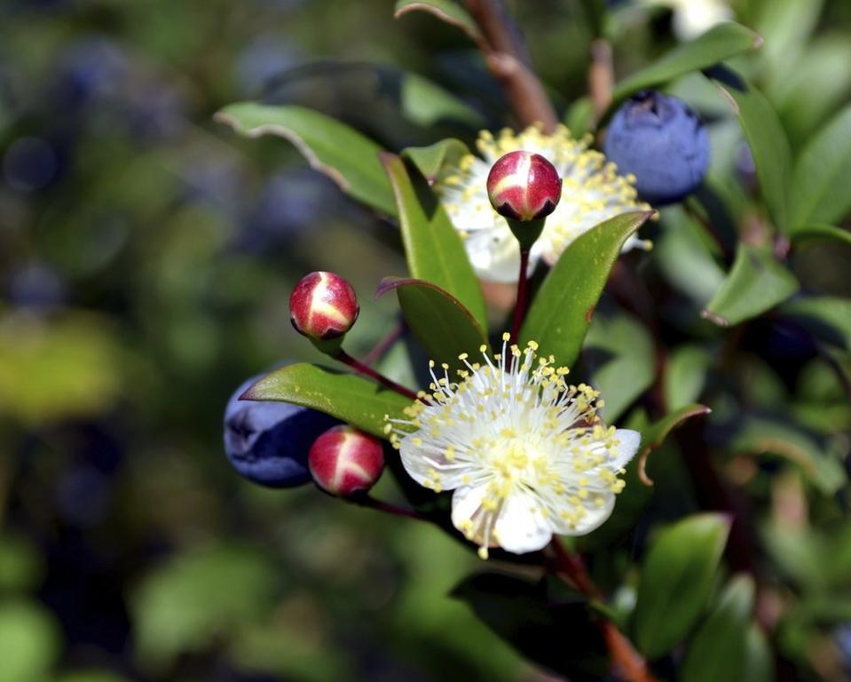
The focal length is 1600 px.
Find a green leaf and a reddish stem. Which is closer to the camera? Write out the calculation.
Green leaf: pixel (319, 146), depth ≈ 16.4 cm
Reddish stem: pixel (521, 297), depth ≈ 13.9 cm
Compare the depths: 13.9 < 16.4
Closer to the camera: reddish stem
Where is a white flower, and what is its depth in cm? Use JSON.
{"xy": [515, 450], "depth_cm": 14.3}
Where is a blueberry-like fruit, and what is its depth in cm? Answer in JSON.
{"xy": [271, 439], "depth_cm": 15.0}
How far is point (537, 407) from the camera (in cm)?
14.3
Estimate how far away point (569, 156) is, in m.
0.157
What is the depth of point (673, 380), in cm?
17.3
